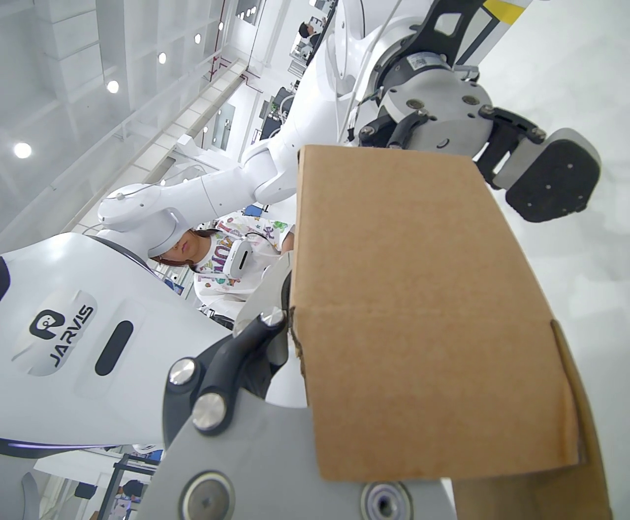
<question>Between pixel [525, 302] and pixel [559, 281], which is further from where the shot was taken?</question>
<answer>Pixel [559, 281].</answer>
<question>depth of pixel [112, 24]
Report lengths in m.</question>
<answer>Approx. 3.270m.</answer>
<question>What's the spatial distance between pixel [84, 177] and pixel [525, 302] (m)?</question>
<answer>Approx. 5.804m.</answer>
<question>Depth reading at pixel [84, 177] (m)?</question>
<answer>Approx. 3.976m.</answer>
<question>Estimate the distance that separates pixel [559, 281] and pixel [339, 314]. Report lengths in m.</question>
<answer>Approx. 0.277m.</answer>
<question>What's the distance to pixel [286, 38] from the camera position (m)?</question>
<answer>Approx. 5.354m.</answer>
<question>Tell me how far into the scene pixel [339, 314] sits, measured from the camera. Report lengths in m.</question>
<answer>Approx. 0.063m.</answer>
